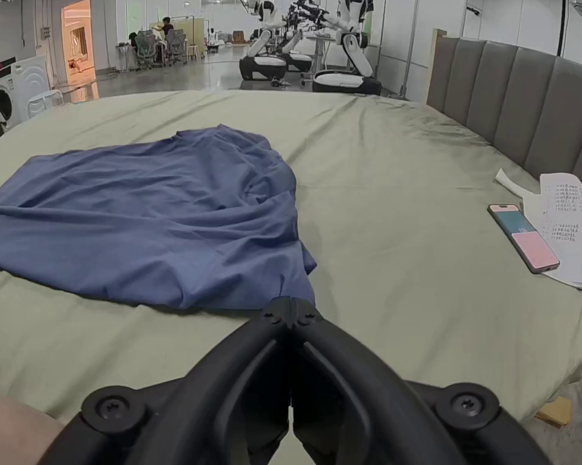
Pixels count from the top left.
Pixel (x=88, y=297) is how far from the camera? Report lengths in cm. Roughly 21.1 centimetres.
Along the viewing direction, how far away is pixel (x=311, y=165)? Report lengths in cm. Looks like 45.0 centimetres.
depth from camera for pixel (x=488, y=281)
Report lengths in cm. 26.7 centimetres from the camera.
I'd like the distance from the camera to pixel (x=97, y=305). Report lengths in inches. That's 8.1 inches.
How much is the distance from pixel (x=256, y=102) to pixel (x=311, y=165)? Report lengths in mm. It's about 485 millimetres.
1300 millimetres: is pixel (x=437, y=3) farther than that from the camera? Yep.
